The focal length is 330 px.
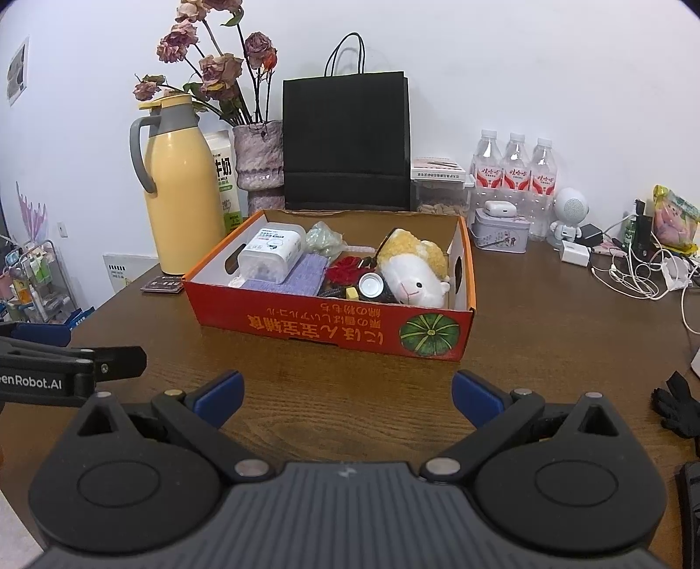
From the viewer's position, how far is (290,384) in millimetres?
305

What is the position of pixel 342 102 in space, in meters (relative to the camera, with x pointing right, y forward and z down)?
(-0.012, 0.540, -0.358)

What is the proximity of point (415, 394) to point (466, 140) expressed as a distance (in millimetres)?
556

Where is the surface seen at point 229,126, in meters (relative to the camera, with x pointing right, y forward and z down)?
(-0.283, 0.665, -0.394)

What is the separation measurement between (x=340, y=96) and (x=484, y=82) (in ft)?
0.991

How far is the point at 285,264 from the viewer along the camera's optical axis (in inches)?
15.23

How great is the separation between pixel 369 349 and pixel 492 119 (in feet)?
1.812

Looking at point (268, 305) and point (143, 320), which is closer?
point (268, 305)

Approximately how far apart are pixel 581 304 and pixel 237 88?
28.13 inches

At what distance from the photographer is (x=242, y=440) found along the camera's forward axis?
0.246 metres

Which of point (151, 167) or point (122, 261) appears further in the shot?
point (122, 261)

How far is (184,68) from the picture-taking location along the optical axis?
2.135ft

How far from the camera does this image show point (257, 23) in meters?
0.557

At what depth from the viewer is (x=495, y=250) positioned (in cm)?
57.1

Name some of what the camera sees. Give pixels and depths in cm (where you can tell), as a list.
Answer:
- bottle cap (371, 284): 40.0 cm
- clear cotton-swab container (274, 253)
- orange cardboard box (333, 325): 33.0 cm
- white-and-yellow plush toy (416, 268): 35.4 cm
- tin (501, 229): 55.1 cm

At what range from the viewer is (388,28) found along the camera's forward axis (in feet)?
1.693

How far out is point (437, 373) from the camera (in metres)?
0.312

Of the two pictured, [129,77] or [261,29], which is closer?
[261,29]
